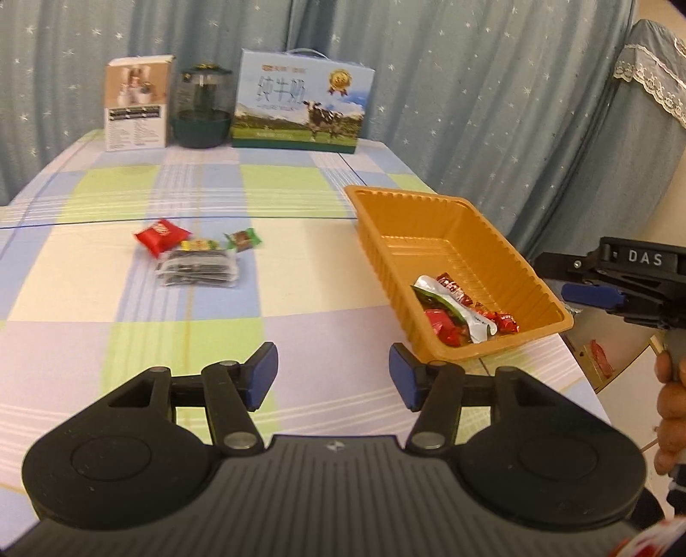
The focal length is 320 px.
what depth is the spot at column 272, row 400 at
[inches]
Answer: 9.5 inches.
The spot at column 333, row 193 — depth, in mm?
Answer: 528 millimetres.
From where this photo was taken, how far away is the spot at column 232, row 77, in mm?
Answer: 522 millimetres.
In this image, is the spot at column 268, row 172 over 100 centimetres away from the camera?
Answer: Nope.
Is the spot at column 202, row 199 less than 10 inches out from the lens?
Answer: Nope.
